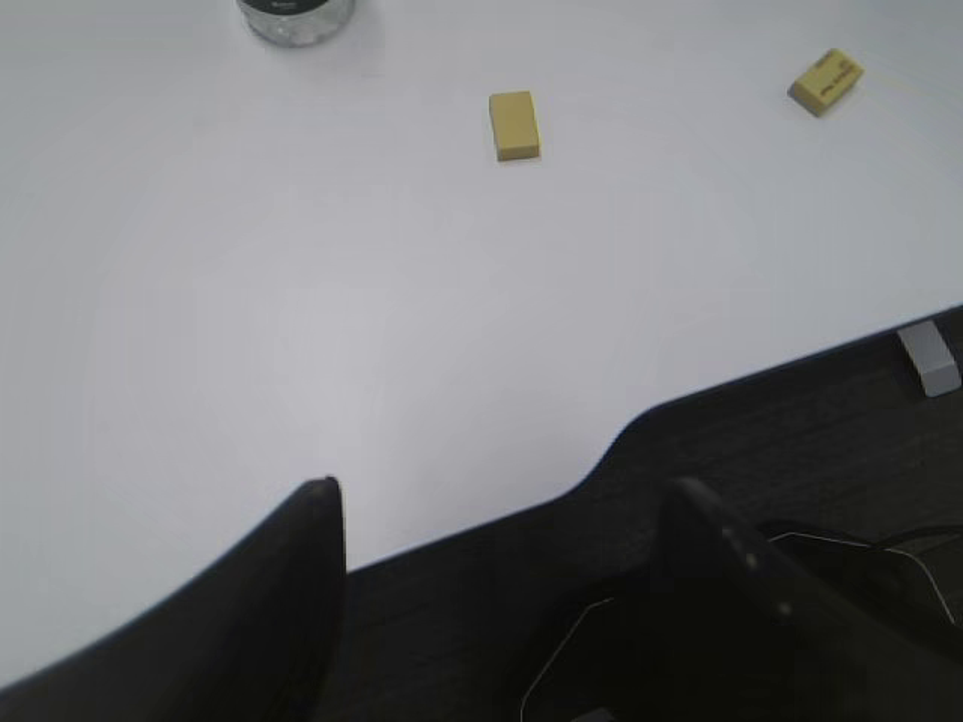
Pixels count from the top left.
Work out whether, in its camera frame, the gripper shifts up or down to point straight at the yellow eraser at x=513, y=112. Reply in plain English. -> The answer is up.
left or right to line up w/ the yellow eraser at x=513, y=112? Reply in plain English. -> The answer is right.
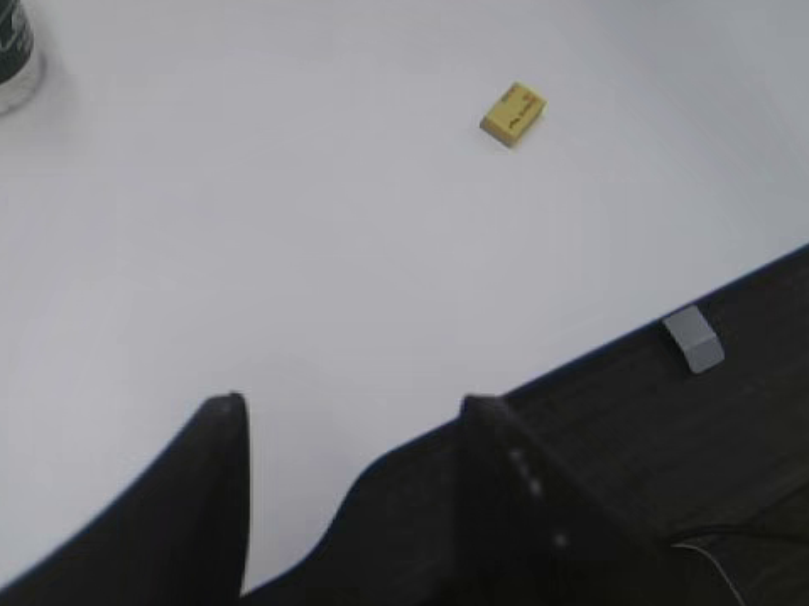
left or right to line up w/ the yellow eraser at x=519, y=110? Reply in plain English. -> The answer is right.
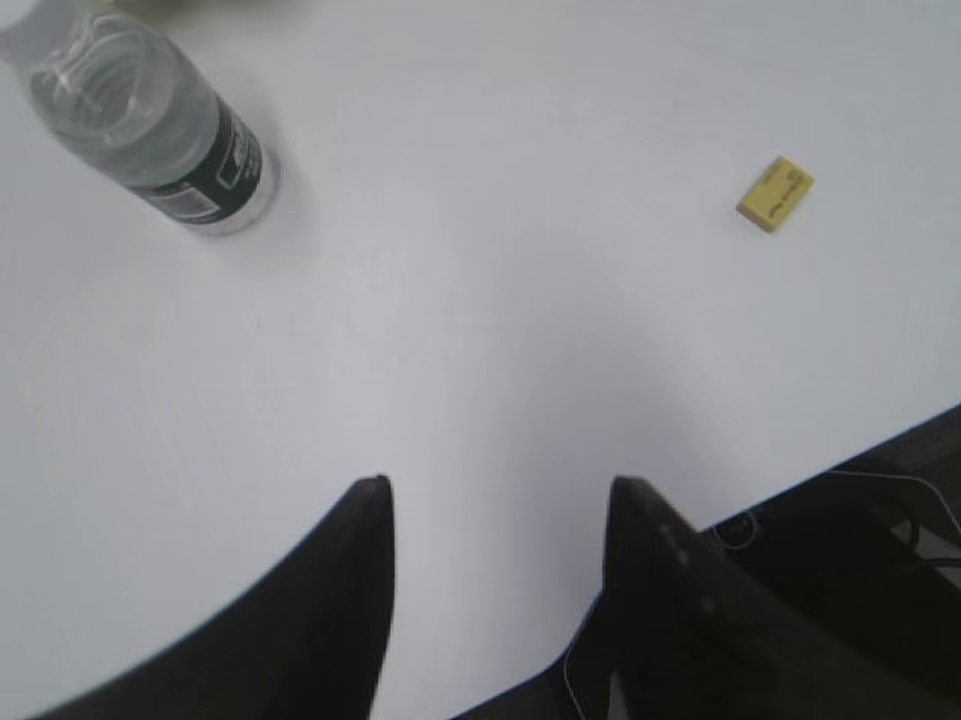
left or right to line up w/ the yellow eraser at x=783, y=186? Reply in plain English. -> The answer is right.
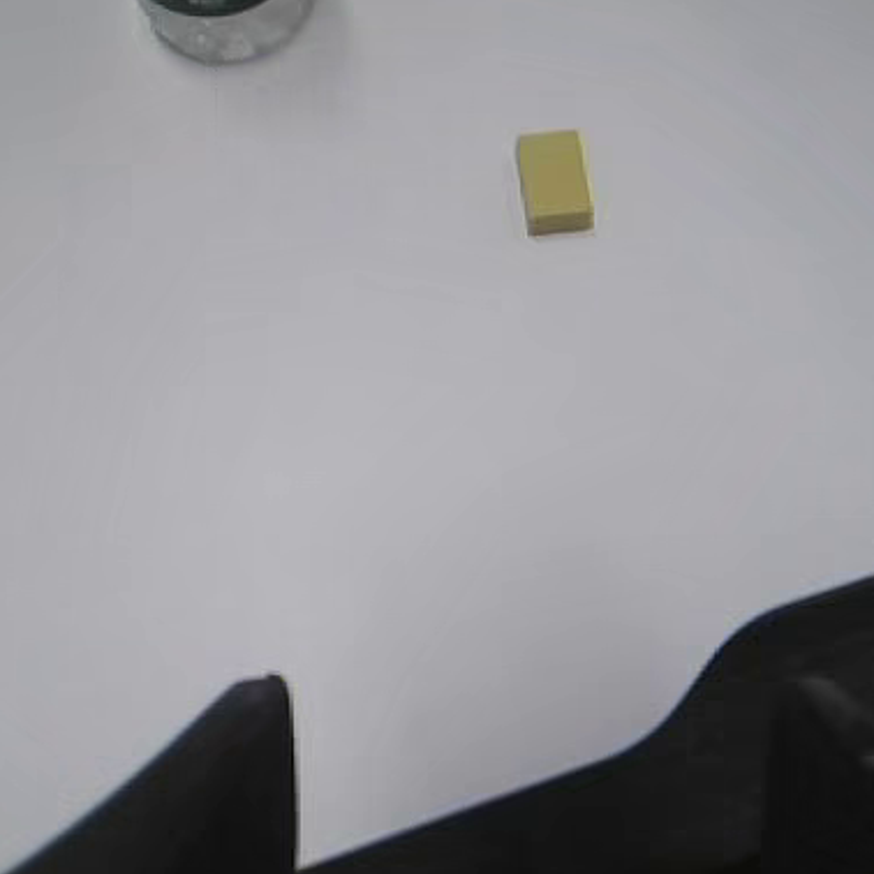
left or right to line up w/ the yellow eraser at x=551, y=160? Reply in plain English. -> The answer is right.
